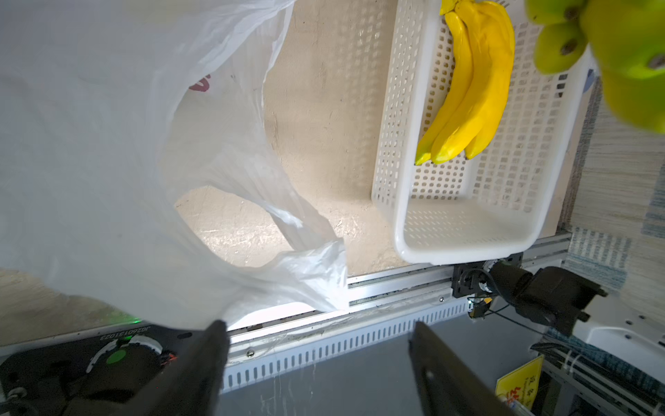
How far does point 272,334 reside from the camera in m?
0.322

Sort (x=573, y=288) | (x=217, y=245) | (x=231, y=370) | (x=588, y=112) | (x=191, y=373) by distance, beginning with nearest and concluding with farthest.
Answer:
(x=191, y=373)
(x=217, y=245)
(x=231, y=370)
(x=573, y=288)
(x=588, y=112)

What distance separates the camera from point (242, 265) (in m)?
0.288

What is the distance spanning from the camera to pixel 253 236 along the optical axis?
285mm

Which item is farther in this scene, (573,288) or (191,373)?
(573,288)

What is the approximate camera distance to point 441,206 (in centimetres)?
36.9

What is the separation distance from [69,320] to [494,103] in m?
0.529

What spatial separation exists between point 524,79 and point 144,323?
0.585 metres

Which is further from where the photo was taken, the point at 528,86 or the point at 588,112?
the point at 588,112

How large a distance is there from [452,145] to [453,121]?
0.035m

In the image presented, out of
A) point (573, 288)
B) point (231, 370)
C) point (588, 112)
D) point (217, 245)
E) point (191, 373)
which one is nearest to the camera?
point (191, 373)

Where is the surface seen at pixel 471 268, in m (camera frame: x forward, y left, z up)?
(0.439, -0.284, -0.117)

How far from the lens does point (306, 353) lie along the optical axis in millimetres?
349

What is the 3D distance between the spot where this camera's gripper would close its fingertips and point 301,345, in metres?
0.288

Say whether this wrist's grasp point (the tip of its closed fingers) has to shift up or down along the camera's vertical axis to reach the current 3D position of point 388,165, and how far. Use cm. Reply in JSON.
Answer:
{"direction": "up", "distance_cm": 9.1}

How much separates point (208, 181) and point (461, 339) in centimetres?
55.4

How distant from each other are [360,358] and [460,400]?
38.3 cm

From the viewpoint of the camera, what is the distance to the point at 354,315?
1.198ft

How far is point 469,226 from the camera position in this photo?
1.088ft

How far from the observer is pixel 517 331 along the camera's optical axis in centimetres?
56.0

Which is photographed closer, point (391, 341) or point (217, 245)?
point (217, 245)

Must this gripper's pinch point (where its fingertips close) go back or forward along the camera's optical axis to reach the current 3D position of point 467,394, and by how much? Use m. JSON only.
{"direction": "back", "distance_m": 0.035}

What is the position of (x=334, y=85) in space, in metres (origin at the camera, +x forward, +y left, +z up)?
(0.282, -0.016, 0.132)

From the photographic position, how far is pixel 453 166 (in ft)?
1.255

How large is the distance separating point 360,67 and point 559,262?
2.286 feet

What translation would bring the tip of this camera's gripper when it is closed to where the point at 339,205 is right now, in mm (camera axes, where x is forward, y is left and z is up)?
(224, -25, 46)

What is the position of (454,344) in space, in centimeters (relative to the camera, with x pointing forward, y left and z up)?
(47.8, -27.6, -27.4)
